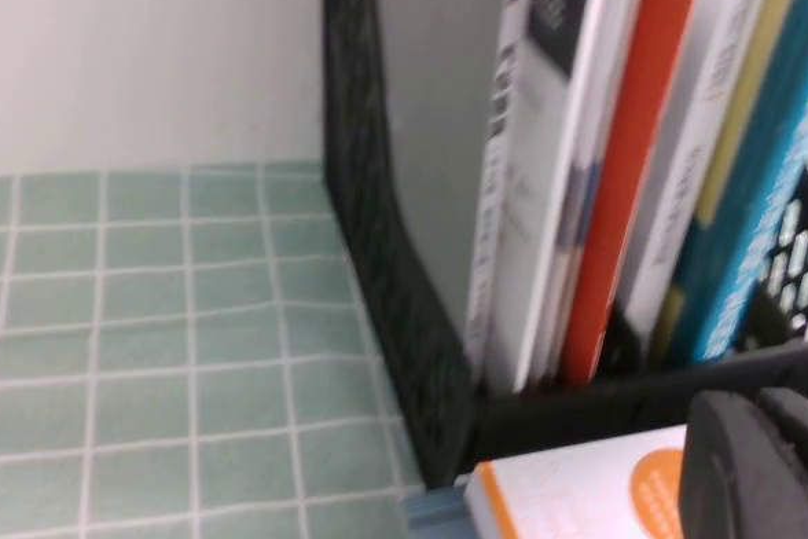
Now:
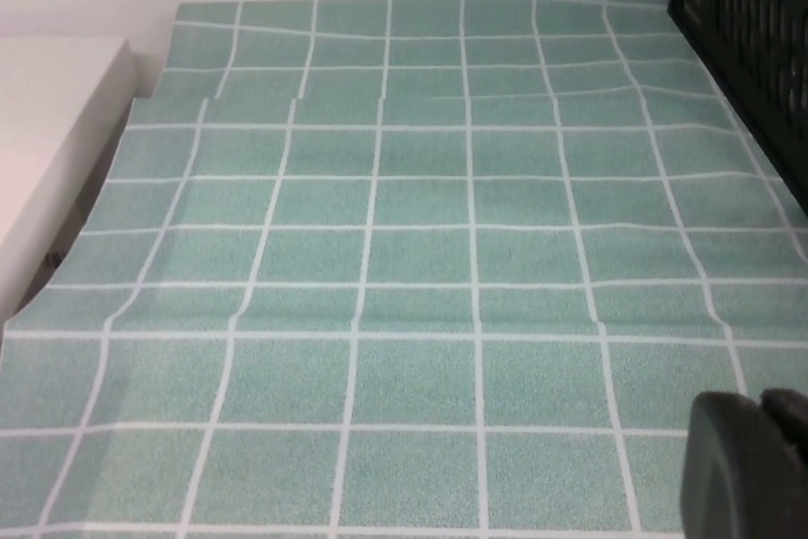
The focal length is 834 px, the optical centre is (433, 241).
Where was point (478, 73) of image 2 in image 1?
[114, 282]
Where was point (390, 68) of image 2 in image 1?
[13, 278]
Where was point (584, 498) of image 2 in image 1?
out of view
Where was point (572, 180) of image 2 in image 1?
[200, 442]
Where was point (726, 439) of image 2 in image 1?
on the gripper
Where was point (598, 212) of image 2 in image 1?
[221, 488]
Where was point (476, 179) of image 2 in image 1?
[94, 452]
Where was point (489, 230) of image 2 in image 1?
[102, 531]
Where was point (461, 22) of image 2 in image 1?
[101, 204]
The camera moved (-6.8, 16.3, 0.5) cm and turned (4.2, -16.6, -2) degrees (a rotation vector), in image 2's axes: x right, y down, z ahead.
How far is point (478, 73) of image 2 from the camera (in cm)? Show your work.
In image 1: (114, 282)
Lens distortion: small
Corrected for the turn = (114, 282) rotated by (-4.2, 16.6, 2) degrees = (367, 333)
Disparity in y = 333 − 73 = 260 px
Pixels from centre = 333 − 241 = 92 px
Depth = (focal length × move down − pixels from centre × move ahead) / disparity = (834 × 16.3 − 92 × 0.5) / 260 = (13594.2 − 46) / 260 = 13548.2 / 260 = 52.1 cm
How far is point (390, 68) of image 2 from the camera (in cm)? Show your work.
In image 1: (13, 278)
Lens distortion: small
Corrected for the turn = (13, 278) rotated by (-4.2, 16.6, 2) degrees = (281, 324)
Disparity in y = 324 − 68 = 256 px
Pixels from centre = 324 − 241 = 83 px
Depth = (focal length × move down − pixels from centre × move ahead) / disparity = (834 × 16.3 − 83 × 0.5) / 256 = (13594.2 − 41.5) / 256 = 13552.7 / 256 = 52.9 cm
